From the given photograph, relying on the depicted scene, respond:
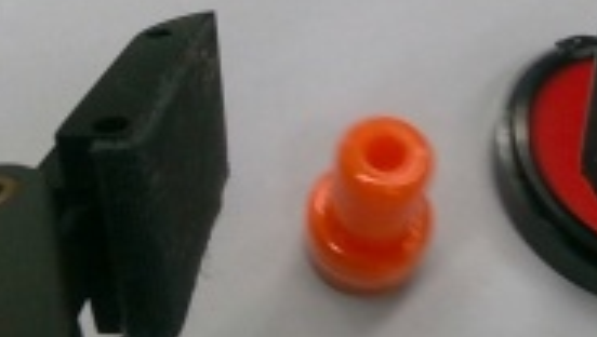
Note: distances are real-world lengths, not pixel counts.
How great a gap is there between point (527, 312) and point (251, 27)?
0.315 ft

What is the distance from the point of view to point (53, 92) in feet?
0.551

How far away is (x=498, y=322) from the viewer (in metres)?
0.142

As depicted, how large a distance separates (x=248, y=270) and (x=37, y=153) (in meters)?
0.054

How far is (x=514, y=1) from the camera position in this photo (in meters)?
0.189

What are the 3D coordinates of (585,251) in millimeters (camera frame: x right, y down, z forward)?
(58, 17, 139)

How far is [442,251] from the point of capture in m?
0.150

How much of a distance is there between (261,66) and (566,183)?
0.077m

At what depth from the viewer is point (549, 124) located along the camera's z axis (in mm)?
153

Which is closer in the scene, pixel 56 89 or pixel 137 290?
pixel 137 290

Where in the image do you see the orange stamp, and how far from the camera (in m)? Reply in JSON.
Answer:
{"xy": [371, 205], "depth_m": 0.121}

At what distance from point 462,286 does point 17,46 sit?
0.118 m

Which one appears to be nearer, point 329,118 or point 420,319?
point 420,319

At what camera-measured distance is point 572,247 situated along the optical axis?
14.0 centimetres

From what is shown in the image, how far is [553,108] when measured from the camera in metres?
0.156

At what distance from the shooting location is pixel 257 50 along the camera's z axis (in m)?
0.177

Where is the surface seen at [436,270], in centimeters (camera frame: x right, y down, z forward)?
(2.9, 2.1, 14.8)

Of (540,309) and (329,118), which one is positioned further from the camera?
(329,118)
